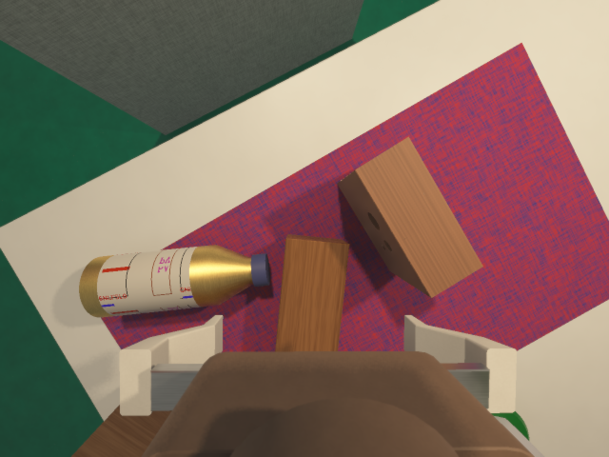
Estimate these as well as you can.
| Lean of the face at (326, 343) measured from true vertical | 90° |
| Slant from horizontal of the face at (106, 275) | 30° |
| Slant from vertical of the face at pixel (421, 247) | 90° |
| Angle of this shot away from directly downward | 4° |
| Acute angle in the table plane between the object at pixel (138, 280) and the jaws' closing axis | 6° |
